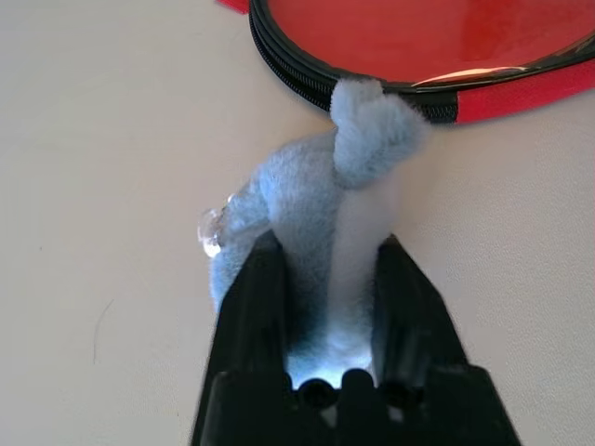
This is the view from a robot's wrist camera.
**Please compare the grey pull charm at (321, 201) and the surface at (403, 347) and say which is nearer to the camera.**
the surface at (403, 347)

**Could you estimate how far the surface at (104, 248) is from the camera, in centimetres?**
approximately 19.0 centimetres

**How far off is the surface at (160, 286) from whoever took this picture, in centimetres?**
approximately 17.6 centimetres

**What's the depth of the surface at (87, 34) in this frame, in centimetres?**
approximately 23.8 centimetres

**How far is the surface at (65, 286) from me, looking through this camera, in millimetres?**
approximately 190 millimetres

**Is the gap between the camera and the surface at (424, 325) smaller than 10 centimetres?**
yes

